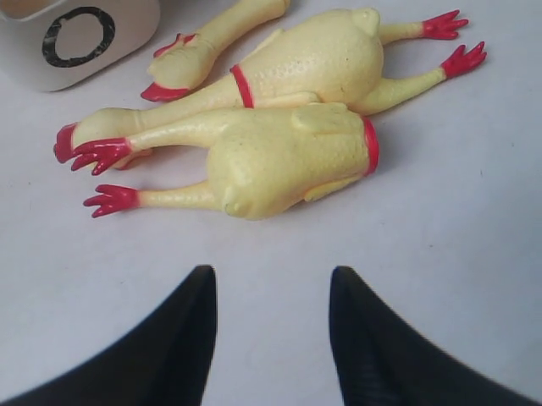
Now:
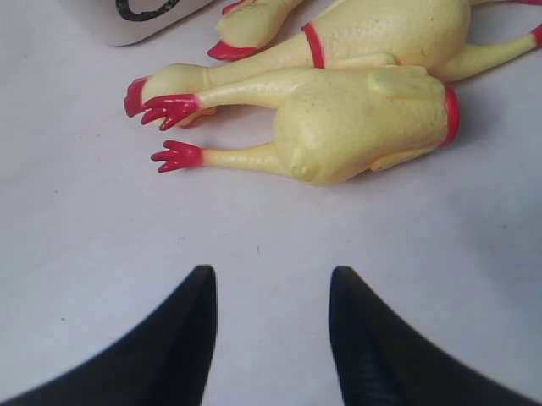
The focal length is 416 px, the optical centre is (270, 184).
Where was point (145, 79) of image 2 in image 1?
[74, 125]
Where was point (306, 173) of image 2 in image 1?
[239, 210]
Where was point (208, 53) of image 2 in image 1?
[142, 95]
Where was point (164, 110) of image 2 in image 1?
[95, 155]
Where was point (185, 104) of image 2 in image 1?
[117, 148]
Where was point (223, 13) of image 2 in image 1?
[155, 57]
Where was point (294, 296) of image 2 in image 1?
[238, 333]
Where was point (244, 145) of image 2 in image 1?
[181, 183]
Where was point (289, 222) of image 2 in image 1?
[229, 258]
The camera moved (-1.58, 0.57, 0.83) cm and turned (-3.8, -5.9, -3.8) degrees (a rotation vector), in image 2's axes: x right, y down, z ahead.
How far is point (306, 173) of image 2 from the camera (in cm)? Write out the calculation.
In image 1: (239, 210)
Lens distortion: small
Without the rotation = (239, 210) rotated by (3.8, 5.9, 3.8) degrees = (281, 182)
Parallax in x = 281 - 306 = -25 px
Pixels from centre = 281 - 270 = 11 px
Depth = (focal length * move right - pixels from centre * move ahead) / parallax = (416 * (-1.58) - 11 * 0.83) / (-25) = (-657.28 - 9.13) / (-25) = -666.41 / (-25) = 26.7 cm
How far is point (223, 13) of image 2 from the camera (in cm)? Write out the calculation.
In image 1: (155, 57)
Lens distortion: small
Without the rotation = (155, 57) rotated by (3.8, 5.9, 3.8) degrees = (207, 23)
Parallax in x = 207 - 223 = -16 px
Pixels from centre = 207 - 270 = -63 px
Depth = (focal length * move right - pixels from centre * move ahead) / parallax = (416 * (-1.58) - (-63) * 0.83) / (-16) = (-657.28 - (-52.29)) / (-16) = -604.99 / (-16) = 37.8 cm
